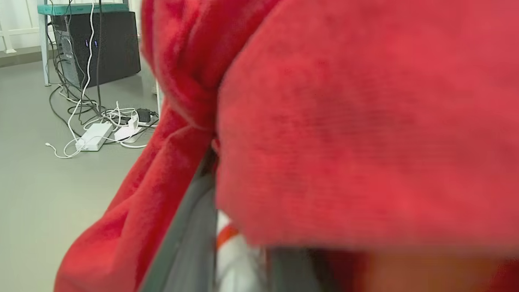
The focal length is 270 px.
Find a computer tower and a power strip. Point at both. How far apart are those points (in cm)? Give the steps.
Computer tower: pixel (114, 40), depth ≈ 200.0 cm
Power strip: pixel (92, 140), depth ≈ 117.8 cm
Difference across the image ≈ 76.6 cm
Depth difference = 200.0 - 117.8 = 82.2 cm
Distance = sqrt(difference across the image^2 + depth difference^2) = sqrt(76.6^2 + 82.2^2) = 112.4 cm
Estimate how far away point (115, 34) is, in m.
1.999
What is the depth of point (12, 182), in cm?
93.4
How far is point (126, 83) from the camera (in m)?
2.029
